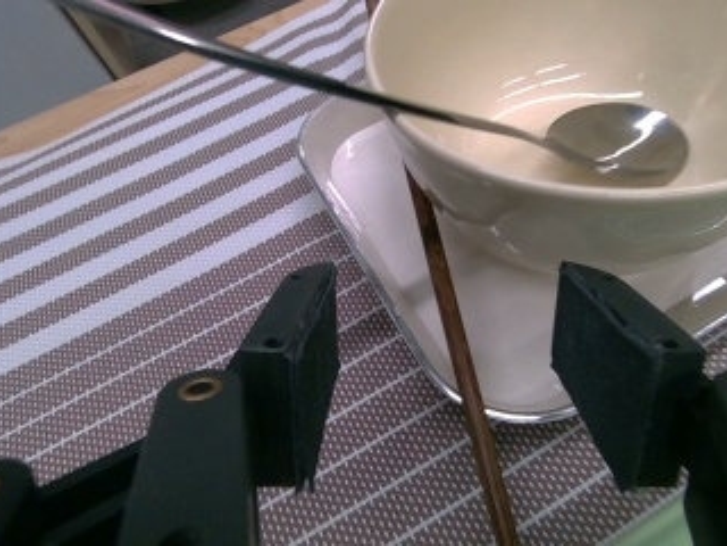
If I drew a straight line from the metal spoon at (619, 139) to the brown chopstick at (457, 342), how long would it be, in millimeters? About 97 mm
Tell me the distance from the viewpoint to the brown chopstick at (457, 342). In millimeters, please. About 129 mm
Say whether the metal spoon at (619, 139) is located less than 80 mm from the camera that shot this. No
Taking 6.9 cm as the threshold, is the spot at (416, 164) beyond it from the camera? Yes
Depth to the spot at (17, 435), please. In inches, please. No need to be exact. About 7 in
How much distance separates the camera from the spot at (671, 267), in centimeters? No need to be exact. About 15 cm
